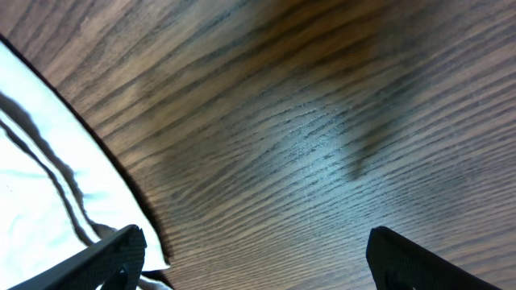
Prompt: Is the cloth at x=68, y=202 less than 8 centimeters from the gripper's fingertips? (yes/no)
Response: No.

